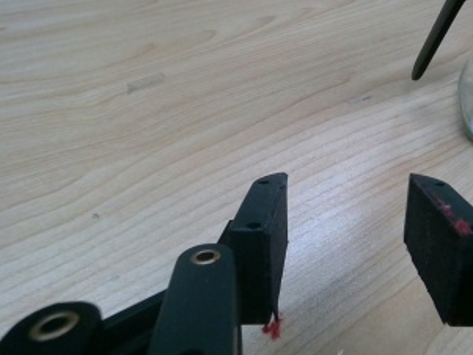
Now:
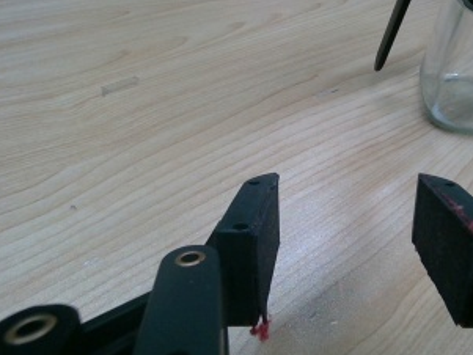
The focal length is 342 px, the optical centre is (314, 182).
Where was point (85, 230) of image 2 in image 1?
[108, 241]
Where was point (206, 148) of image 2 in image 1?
[232, 156]
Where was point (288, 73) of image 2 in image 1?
[319, 75]
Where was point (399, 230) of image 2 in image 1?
hidden
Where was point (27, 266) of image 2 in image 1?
[50, 278]
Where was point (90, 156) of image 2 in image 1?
[114, 159]
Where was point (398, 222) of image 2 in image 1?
hidden
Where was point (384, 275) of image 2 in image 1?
[414, 311]
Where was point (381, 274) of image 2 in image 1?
[411, 309]
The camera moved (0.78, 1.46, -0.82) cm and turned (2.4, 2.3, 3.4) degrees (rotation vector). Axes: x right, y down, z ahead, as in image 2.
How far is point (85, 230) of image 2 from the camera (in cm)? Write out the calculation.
Same point in image 1: (108, 241)
Lens distortion: small
With the camera's turn undone = (108, 241) rotated by (-2.4, -2.3, -3.4) degrees = (91, 271)
Shift in y = 271 − 230 = 41 px
Pixels from centre = 271 − 182 = 89 px
Depth = (focal length × move down − pixels from centre × move ahead) ÷ shift = (342 × 1.46 − 89 × (-0.82)) ÷ 41 = (499.32 − (-72.98)) ÷ 41 = 572.3 ÷ 41 = 14.0 cm
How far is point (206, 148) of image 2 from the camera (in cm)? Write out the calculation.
Same point in image 1: (232, 156)
Lens distortion: small
With the camera's turn undone = (232, 156) rotated by (-2.4, -2.3, -3.4) degrees = (217, 176)
Shift in y = 176 − 148 = 28 px
Pixels from centre = 176 − 182 = -6 px
Depth = (focal length × move down − pixels from centre × move ahead) ÷ shift = (342 × 1.46 − (-6) × (-0.82)) ÷ 28 = (499.32 − 4.92) ÷ 28 = 494.4 ÷ 28 = 17.7 cm
